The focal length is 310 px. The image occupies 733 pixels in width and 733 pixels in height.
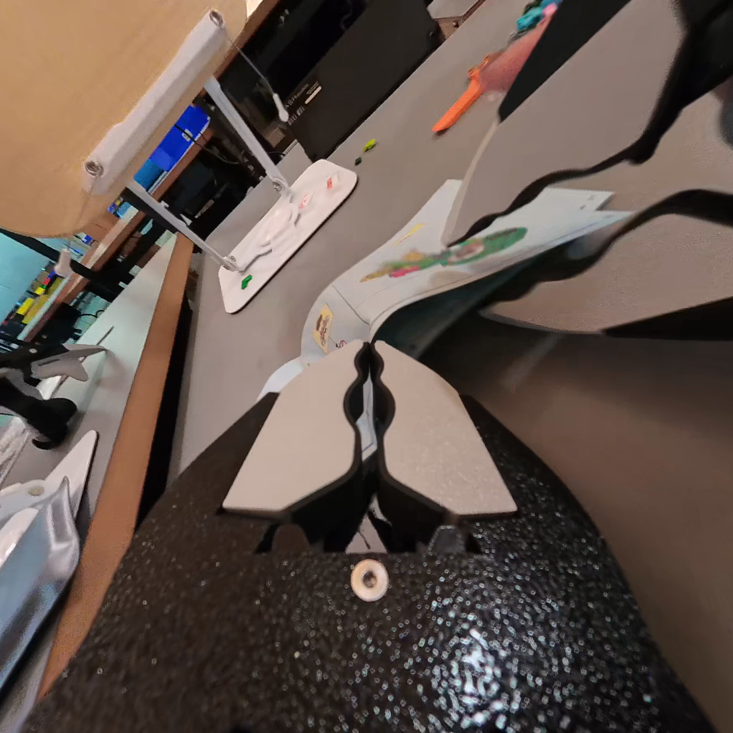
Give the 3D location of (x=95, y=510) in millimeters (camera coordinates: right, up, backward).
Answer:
(-208, -111, -236)

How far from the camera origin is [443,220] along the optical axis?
22.7 cm

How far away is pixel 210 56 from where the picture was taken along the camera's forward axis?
29.9 centimetres

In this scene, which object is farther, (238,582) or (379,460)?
(379,460)

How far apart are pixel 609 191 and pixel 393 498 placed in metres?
0.20

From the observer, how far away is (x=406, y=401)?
0.09 meters

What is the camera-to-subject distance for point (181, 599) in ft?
0.15

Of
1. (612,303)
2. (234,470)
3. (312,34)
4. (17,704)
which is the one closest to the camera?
(234,470)

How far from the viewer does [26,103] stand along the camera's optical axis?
0.798 feet

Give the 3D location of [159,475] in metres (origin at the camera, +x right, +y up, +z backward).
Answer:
(-0.215, -0.113, -0.320)

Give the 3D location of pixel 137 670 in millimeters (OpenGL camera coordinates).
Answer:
(-30, -40, -40)

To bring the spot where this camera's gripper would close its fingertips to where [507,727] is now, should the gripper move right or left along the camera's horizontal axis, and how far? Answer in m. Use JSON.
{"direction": "right", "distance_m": 0.016}

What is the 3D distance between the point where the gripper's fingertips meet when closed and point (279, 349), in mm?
162

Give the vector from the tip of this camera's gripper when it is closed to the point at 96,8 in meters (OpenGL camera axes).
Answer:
(-0.230, 0.295, -0.118)

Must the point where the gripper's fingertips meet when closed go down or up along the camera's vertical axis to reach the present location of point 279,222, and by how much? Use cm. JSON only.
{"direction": "up", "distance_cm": 17.6}

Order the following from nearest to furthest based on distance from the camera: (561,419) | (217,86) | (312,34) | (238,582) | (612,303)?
(238,582) < (612,303) < (561,419) < (217,86) < (312,34)

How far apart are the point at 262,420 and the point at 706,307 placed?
4.82 inches

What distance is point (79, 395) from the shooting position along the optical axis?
442mm

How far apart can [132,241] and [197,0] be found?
1.81m

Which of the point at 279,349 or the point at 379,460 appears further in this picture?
the point at 279,349

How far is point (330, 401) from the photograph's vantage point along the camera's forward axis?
0.304 feet

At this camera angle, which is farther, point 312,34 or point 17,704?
point 312,34

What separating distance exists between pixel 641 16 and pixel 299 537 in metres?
0.13

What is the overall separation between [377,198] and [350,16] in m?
1.51

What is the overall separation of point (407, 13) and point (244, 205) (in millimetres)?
378

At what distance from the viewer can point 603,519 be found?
0.364ft

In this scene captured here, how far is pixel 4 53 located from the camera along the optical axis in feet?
0.77
